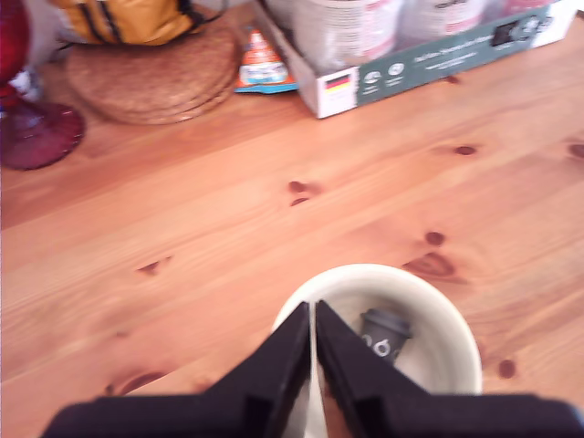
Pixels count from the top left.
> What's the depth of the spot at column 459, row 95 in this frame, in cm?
46.7 cm from the camera.
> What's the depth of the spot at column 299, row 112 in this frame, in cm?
46.7 cm from the camera.
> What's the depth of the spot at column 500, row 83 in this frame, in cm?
47.4 cm from the camera.
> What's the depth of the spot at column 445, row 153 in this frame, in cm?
41.9 cm from the camera.
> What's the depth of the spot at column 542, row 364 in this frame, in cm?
30.0 cm from the camera.
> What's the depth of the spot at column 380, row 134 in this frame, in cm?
44.1 cm from the camera.
